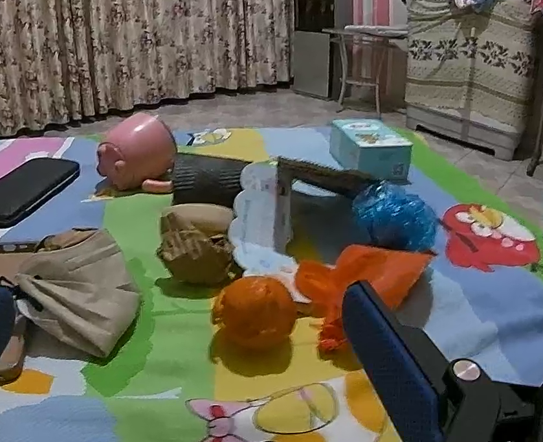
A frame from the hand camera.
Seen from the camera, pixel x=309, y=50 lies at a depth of 9.5 feet.
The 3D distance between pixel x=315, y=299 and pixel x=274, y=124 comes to 7.0 feet.
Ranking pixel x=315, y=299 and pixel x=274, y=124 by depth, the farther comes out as pixel x=274, y=124.
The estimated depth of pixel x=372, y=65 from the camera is 8.7 feet.
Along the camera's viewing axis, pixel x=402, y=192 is 1.0 feet out.
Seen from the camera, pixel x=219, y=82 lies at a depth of 9.3 feet.
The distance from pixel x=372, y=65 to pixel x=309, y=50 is 1.7 feet.
